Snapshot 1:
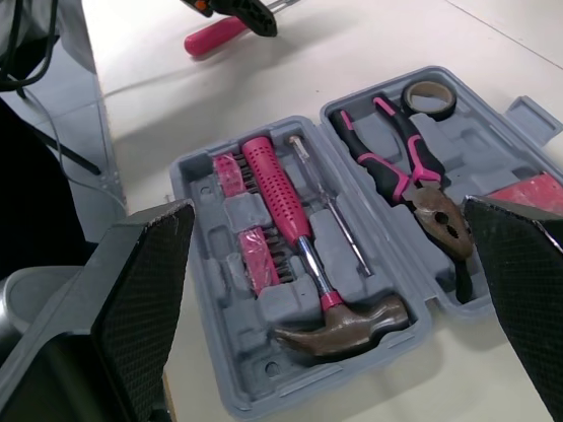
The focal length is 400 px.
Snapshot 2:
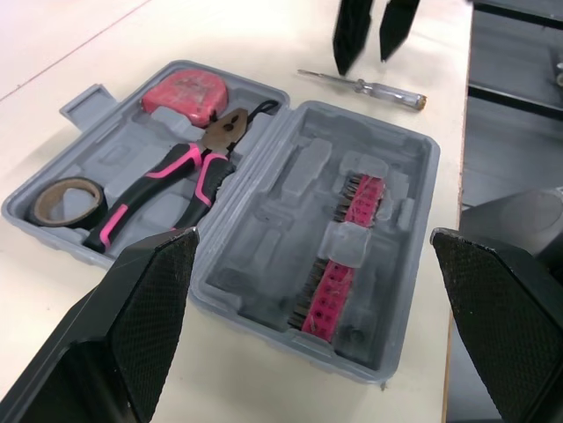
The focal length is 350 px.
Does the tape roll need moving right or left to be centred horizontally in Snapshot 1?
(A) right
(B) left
B
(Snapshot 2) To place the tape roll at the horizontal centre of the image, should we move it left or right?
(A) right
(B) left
A
